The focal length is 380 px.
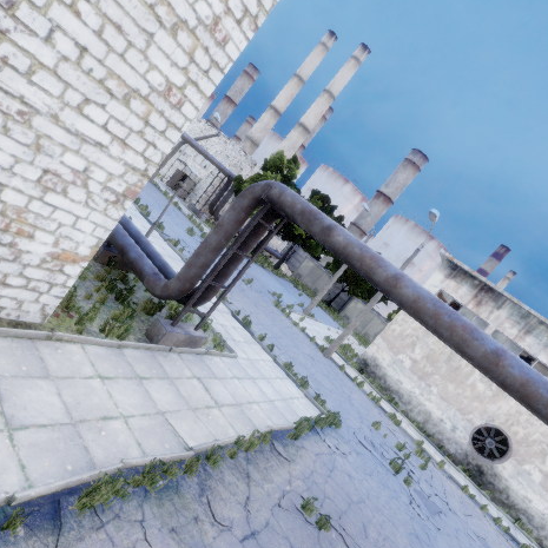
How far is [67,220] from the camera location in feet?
21.9

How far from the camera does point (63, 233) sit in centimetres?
675

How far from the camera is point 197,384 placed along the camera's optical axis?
9.73 m

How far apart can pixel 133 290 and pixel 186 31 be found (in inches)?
294

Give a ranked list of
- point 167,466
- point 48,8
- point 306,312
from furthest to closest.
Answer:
1. point 306,312
2. point 167,466
3. point 48,8

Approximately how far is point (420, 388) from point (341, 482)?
15832 millimetres

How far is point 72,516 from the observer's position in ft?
15.4

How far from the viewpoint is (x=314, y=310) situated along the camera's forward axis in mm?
37881

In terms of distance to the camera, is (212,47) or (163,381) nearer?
(212,47)

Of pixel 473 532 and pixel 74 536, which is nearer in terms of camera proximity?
pixel 74 536

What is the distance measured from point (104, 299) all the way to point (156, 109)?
5.37 m

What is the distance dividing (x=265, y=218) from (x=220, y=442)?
589cm

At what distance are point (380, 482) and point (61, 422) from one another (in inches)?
418

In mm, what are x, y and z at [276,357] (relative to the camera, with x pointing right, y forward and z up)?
(113, 15874, -3585)

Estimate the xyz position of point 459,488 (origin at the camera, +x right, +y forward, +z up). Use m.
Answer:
(9.36, 18.56, -10.87)

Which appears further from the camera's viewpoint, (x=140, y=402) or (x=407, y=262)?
(x=407, y=262)

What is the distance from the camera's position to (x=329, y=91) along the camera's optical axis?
58.5 meters

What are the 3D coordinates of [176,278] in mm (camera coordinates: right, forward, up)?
(-2618, 10150, -151)

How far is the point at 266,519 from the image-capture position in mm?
7060

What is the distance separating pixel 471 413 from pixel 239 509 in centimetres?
2075

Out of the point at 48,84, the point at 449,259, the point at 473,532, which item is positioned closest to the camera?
the point at 48,84

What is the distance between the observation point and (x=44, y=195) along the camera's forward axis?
6.15 m

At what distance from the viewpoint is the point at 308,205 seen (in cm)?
893
